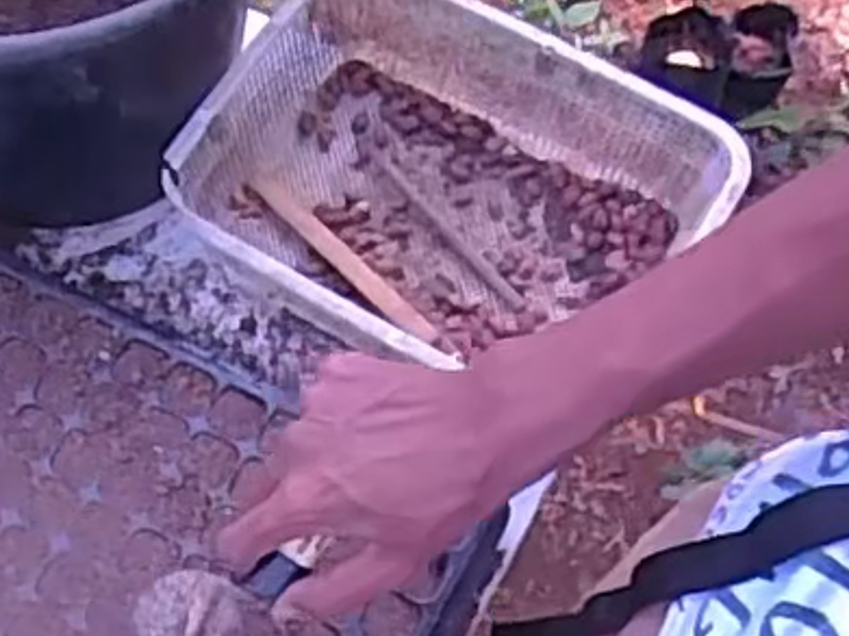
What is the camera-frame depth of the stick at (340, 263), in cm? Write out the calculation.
Edge pixels: (256, 177), (433, 348)
Real span across the view ≈ 15.2 cm
Span in the image = √((433 − 256)² + (348 − 177)²) = 246 px
Focal length ≈ 1230 px
Distance from the camera = focal length × real span / span in the image = 1230 × 15.2 / 246 = 76.0 cm
